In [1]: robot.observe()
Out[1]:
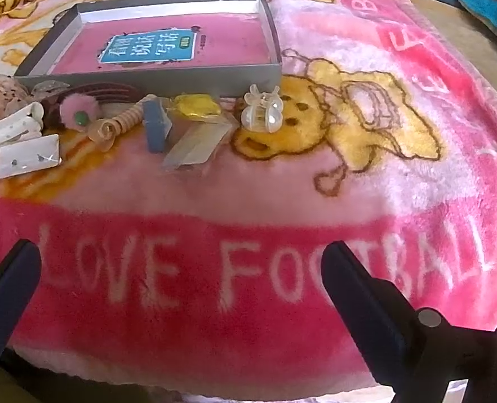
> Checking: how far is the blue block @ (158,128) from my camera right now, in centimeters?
Looks like 27.1 cm.
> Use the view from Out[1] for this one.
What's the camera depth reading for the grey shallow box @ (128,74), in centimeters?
The grey shallow box @ (128,74) sits about 31.6 cm away.
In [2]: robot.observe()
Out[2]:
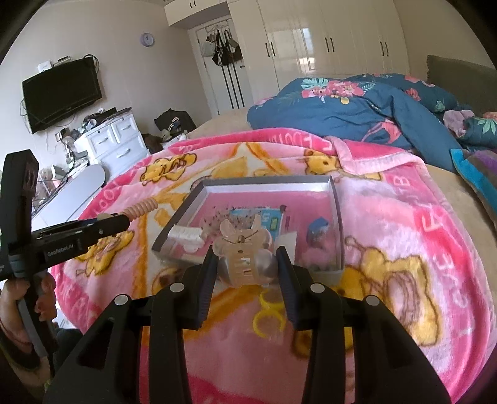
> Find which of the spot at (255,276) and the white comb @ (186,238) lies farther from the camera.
The white comb @ (186,238) is further away.
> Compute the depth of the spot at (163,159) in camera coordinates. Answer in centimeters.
Maybe 70.0 cm.
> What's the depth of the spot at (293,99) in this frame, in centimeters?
About 58.0 cm.
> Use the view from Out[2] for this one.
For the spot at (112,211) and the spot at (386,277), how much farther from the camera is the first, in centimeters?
30.2 cm, approximately.
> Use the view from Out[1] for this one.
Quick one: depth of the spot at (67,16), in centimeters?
Approximately 41.8 cm.
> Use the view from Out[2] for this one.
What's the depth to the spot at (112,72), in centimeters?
Approximately 123.5 cm.
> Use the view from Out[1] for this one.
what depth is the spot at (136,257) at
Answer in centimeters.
I'd say 23.1 cm.
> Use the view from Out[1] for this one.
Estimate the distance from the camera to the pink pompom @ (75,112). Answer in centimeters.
Somewhere near 28.0 cm.
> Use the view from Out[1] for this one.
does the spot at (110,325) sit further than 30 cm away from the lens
No.
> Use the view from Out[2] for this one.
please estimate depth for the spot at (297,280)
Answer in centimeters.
Roughly 8.0 cm from the viewpoint.
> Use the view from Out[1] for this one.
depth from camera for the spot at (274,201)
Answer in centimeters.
It's 26.1 cm away.
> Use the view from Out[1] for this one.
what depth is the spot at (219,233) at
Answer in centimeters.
Estimated at 24.4 cm.
